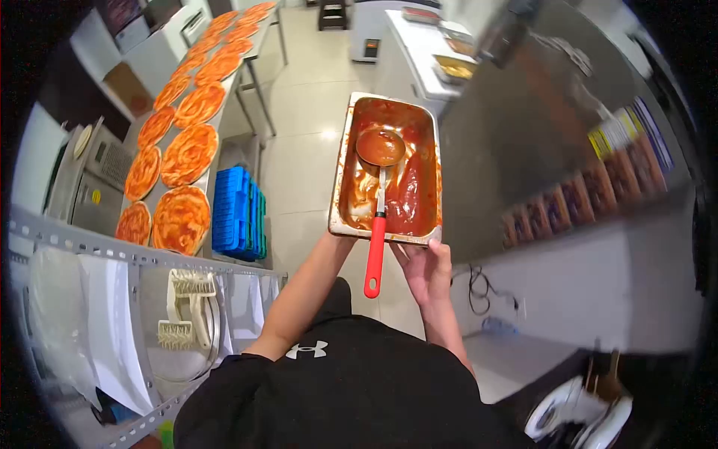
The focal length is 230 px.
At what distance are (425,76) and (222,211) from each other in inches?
38.63

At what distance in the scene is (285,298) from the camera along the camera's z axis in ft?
1.084

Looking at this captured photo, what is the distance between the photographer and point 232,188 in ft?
2.672

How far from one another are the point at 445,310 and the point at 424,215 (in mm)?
147

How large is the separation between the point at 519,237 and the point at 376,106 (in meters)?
0.431

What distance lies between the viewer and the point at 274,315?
32.2cm

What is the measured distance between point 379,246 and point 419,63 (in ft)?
3.021

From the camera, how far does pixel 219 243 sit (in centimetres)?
76.1

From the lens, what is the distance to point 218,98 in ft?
2.115

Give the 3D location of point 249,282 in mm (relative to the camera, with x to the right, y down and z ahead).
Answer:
(-421, 169, 785)

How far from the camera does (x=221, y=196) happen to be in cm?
79.0

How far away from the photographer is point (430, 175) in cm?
33.7

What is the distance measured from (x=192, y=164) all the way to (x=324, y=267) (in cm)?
60.8

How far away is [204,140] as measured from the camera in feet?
1.946

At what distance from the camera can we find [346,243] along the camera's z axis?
0.369m

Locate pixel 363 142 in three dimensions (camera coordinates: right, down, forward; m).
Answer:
(0.004, -0.166, 0.376)

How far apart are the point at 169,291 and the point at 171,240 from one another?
0.700 ft

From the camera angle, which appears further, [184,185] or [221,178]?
[221,178]

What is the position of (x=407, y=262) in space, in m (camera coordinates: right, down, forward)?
(0.075, 0.040, 0.368)
